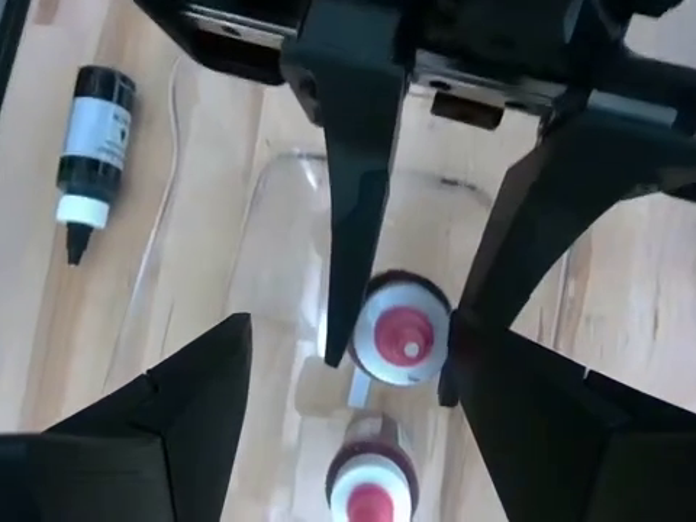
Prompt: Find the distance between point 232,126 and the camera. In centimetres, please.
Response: The depth is 29.2 centimetres.

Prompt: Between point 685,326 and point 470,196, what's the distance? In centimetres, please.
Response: ~12.7 centimetres

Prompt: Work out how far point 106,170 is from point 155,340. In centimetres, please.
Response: It comes to 10.4 centimetres.

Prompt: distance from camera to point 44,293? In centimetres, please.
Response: Around 28.2 centimetres.

